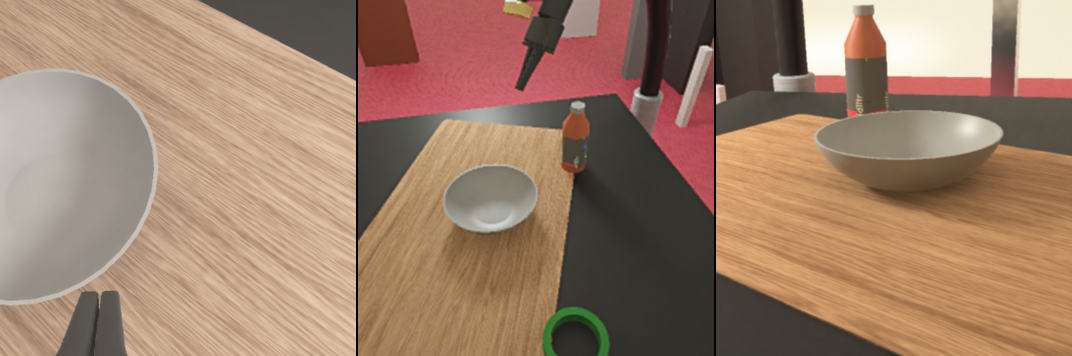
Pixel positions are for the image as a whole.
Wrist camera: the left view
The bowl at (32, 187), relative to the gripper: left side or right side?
Hmm, left.
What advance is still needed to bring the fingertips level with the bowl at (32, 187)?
0.261 m along the approach axis.
